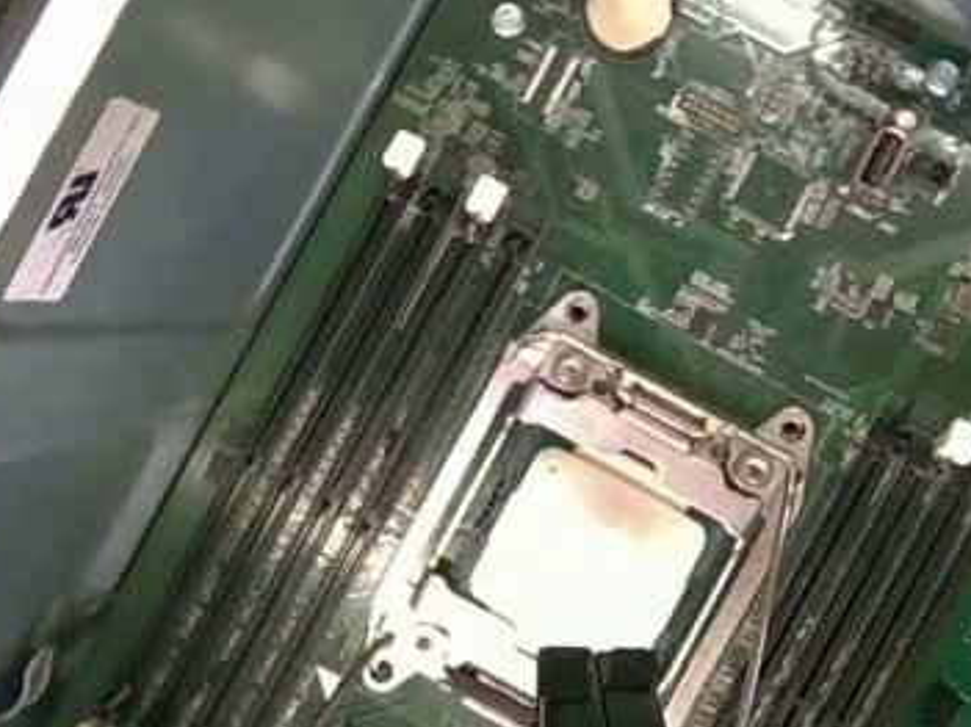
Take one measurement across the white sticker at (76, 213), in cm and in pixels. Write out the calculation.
True size ≈ 3.0 cm
Opposite edges: (28, 303), (136, 104)
Size in pixels = √((136 − 28)² + (303 − 104)²) = 226 px
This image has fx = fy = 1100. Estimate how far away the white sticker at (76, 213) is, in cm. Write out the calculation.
Depth = focal length × true size / size in pixels = 1100 × 3.0 / 226 = 14.6 cm
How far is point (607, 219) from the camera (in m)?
0.253
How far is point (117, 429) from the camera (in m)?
0.208
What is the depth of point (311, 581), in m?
0.251
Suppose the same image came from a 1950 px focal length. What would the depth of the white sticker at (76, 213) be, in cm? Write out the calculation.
Depth = focal length × true size / size in pixels = 1950 × 3.0 / 226 = 25.9 cm
